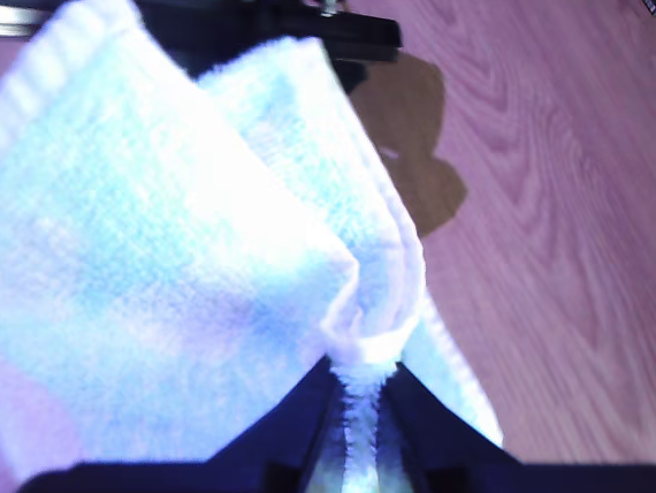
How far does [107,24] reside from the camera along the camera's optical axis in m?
0.126

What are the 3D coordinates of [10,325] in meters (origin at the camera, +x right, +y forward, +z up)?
(-0.081, 0.138, -0.020)

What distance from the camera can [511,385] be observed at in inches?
7.87

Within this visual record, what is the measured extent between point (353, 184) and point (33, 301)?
0.090 m

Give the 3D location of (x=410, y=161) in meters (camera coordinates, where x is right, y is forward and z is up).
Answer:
(0.038, 0.240, 0.039)

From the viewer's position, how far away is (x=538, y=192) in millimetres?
254

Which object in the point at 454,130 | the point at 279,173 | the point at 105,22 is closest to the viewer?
the point at 105,22

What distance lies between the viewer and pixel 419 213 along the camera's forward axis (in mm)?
227

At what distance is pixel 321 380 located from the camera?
10.6 centimetres

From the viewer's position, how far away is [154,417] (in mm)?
134

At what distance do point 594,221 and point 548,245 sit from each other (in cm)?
3.6

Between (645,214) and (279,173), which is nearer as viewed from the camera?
(279,173)

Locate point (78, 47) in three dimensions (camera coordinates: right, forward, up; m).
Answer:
(-0.060, 0.128, 0.048)

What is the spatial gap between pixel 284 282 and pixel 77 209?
5.5cm

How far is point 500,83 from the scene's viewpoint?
0.941 feet

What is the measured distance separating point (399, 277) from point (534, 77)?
0.212m

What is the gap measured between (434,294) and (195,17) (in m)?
0.131

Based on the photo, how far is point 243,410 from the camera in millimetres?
134

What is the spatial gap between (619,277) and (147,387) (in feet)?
0.704

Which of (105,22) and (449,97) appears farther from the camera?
(449,97)

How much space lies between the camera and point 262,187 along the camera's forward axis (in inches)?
5.60

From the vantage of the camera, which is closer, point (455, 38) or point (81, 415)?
point (81, 415)

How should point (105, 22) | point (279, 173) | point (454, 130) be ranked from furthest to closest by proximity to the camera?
point (454, 130) → point (279, 173) → point (105, 22)
